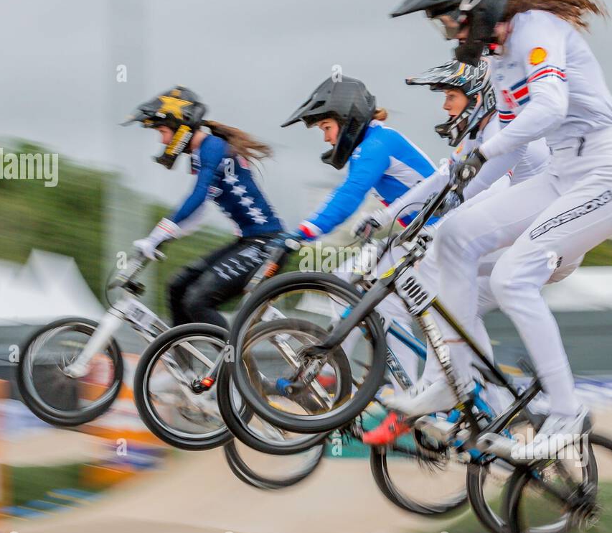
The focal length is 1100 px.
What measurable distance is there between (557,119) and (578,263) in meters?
0.86

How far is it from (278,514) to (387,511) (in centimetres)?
86

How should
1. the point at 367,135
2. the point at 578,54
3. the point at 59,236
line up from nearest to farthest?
the point at 578,54 < the point at 367,135 < the point at 59,236

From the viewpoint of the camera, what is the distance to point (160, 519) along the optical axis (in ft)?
28.1

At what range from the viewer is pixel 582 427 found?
16.6 feet

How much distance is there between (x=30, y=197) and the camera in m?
15.0

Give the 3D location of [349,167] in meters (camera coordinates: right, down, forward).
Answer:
(0.24, -0.55, 6.06)

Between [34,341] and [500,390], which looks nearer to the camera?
[500,390]

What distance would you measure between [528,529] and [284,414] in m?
1.38

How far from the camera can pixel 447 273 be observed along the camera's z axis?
17.4 ft

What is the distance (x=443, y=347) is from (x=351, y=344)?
0.47 m

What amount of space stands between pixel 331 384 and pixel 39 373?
2479 millimetres

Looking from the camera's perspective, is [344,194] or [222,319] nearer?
[344,194]

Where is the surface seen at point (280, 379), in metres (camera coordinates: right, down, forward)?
(-0.12, 0.55, 5.35)

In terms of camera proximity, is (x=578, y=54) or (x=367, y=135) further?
(x=367, y=135)

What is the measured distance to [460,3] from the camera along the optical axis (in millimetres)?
5057

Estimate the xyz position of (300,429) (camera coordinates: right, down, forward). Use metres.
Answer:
(-0.02, 0.76, 5.12)

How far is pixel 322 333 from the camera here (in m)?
5.28

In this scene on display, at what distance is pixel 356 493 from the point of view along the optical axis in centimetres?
893

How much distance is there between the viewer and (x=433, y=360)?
214 inches

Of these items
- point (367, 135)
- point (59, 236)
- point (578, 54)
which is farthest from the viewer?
point (59, 236)

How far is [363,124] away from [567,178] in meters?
1.33

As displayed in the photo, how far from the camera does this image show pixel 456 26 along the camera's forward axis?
511 cm
